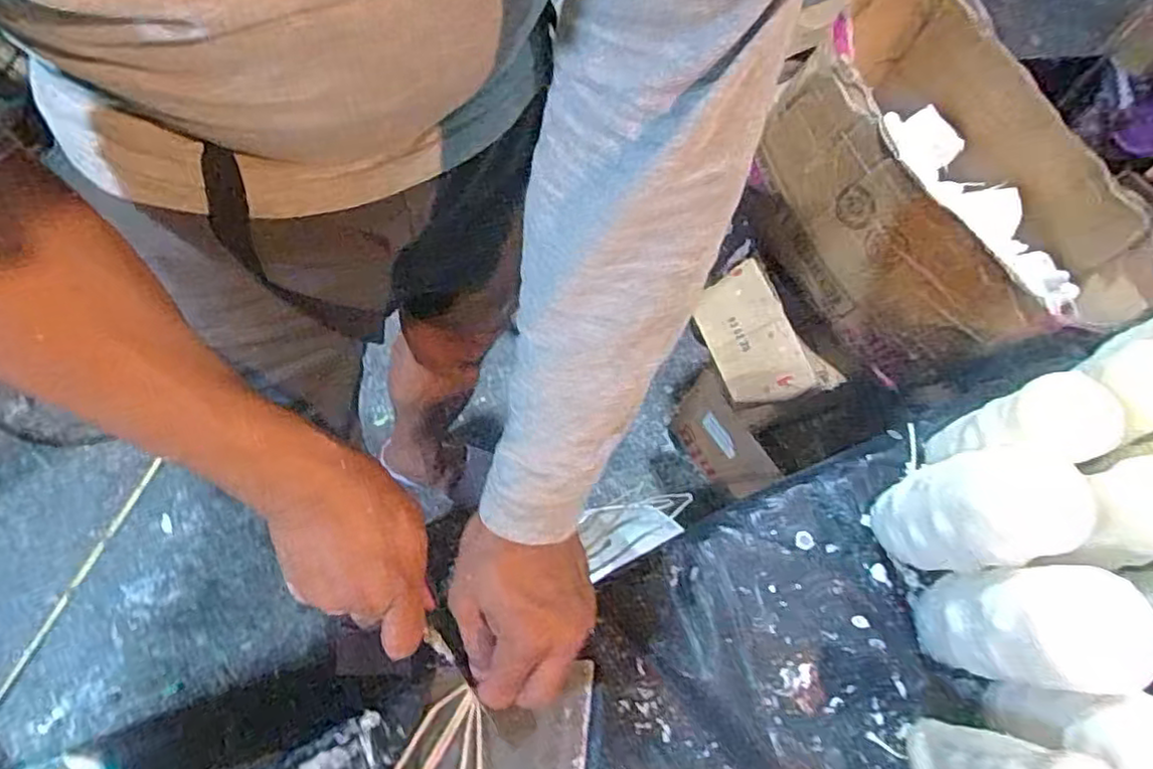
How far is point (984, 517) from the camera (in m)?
0.38
